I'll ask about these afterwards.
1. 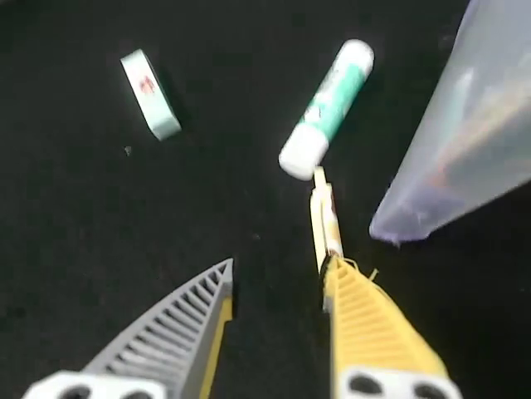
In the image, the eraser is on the left.
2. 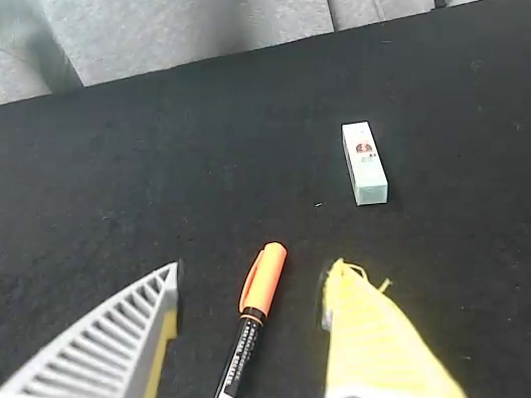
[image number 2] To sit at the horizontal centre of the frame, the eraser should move left.
